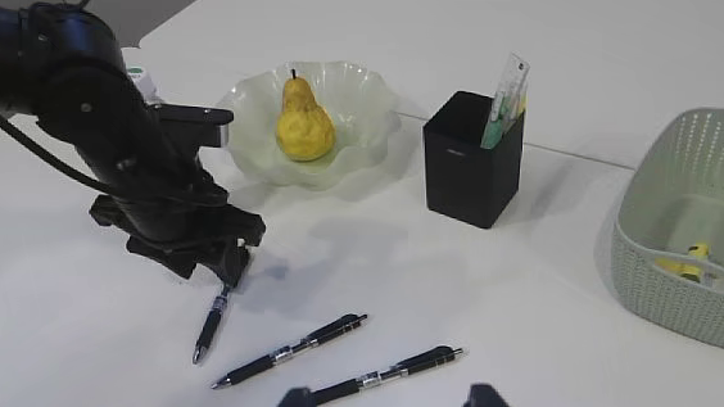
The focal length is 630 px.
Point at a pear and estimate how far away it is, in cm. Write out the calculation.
Location: (306, 135)
Edge pixels: (276, 132), (319, 105)
Size in pixels = sqrt((319 - 276)**2 + (132 - 105)**2) = 51 px
Physical size ~ 5.7 cm
Depth = focal length * physical size / size in pixels = 630 * 5.7 / 51 = 70.4 cm
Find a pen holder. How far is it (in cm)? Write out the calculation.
Location: (471, 181)
Edge pixels: (464, 221), (477, 95)
Size in pixels = sqrt((477 - 464)**2 + (221 - 95)**2) = 127 px
Physical size ~ 12.3 cm
Depth = focal length * physical size / size in pixels = 630 * 12.3 / 127 = 61.0 cm
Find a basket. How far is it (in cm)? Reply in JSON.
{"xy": [716, 184], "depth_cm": 62.2}
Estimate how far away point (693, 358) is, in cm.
51.6
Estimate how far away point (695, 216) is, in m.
0.620
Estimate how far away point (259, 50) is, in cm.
94.5
